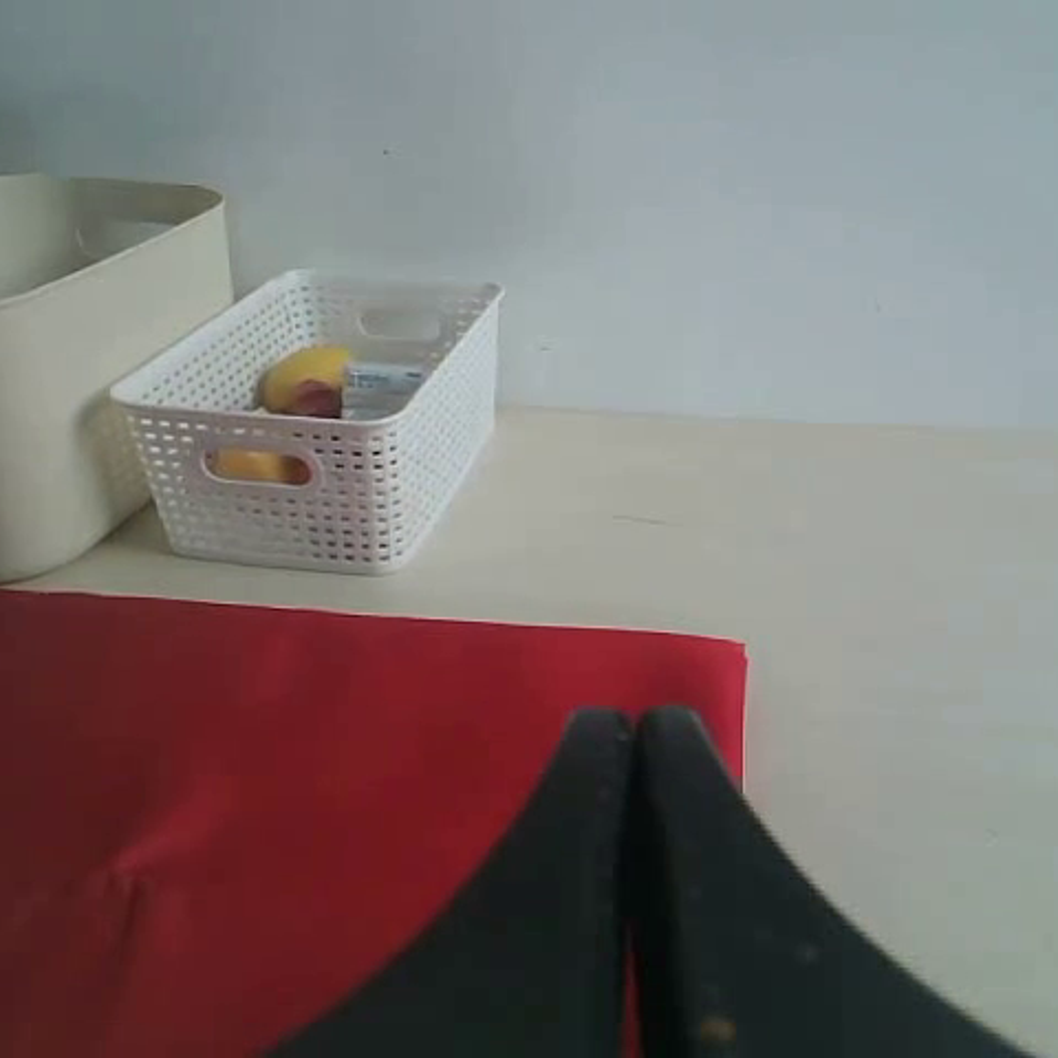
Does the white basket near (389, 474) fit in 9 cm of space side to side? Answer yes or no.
No
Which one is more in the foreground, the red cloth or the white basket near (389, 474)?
red cloth
